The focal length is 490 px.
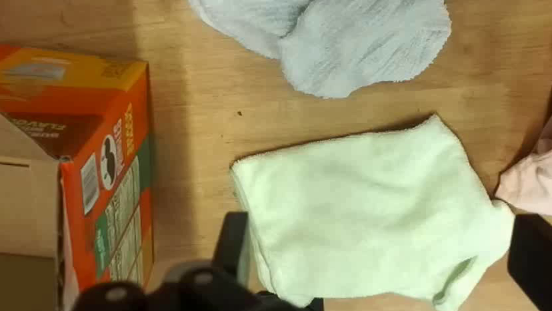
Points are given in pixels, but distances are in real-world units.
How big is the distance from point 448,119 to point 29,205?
0.41 meters

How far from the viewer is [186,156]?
46.1 centimetres

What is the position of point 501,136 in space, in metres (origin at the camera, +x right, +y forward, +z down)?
(0.206, 0.441, -0.017)

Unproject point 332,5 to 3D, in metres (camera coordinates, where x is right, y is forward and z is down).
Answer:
(0.038, 0.332, -0.101)

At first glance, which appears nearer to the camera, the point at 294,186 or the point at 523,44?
the point at 523,44

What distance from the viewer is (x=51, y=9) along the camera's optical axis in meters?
0.40

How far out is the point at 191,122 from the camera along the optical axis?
1.453 ft

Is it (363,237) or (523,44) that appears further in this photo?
(363,237)

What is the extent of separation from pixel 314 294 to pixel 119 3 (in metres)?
0.33

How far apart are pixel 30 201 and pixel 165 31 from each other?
0.22 meters

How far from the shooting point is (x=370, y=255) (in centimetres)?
48.8

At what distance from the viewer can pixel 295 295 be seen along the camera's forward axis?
20.11 inches

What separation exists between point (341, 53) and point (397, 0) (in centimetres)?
5.3

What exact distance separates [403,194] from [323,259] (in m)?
0.10

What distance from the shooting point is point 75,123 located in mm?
296

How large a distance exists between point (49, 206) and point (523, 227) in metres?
0.45

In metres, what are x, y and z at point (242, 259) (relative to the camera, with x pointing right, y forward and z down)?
(-0.009, 0.129, 0.028)

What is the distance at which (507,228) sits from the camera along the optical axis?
0.47 m

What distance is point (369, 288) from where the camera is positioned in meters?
0.50

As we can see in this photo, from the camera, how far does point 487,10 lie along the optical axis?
0.38 meters
